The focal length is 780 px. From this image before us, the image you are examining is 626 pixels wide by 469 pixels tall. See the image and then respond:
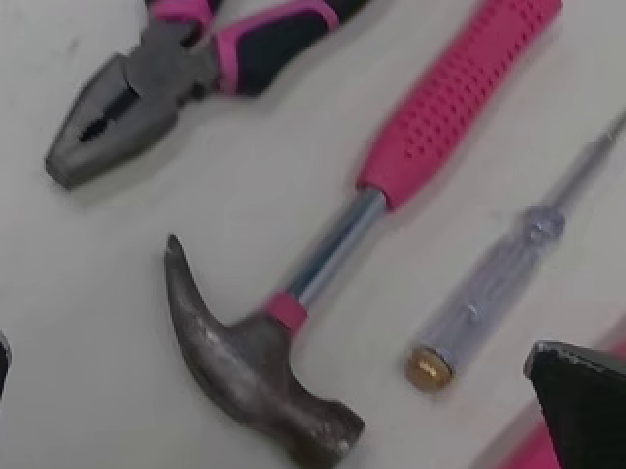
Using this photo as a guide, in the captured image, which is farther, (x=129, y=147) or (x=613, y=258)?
(x=613, y=258)

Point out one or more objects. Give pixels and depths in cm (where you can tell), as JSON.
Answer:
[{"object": "hammer", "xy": [337, 246], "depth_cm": 22.4}, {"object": "clear-handled tester screwdriver", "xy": [520, 252]}, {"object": "pliers", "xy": [165, 66], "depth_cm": 22.5}]

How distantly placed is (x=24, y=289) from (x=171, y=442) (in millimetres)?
59

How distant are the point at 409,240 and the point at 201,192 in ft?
0.210

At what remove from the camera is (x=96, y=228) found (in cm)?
21.7

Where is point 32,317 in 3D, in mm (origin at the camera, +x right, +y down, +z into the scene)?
(-77, 23, 204)

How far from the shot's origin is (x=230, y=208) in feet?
0.752

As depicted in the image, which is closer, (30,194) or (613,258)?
(30,194)

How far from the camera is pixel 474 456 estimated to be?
0.221 metres

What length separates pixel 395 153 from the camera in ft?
0.770

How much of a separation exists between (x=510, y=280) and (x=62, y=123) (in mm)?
139

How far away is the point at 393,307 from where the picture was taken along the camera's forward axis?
23.1 cm

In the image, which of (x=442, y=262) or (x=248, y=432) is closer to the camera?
(x=248, y=432)

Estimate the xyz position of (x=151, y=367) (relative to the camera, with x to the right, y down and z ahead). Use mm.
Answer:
(-44, 37, 207)

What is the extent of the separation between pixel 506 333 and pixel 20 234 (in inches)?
5.68

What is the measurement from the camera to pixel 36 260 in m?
0.210

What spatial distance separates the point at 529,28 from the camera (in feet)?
0.855

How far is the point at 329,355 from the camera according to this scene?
0.221 meters
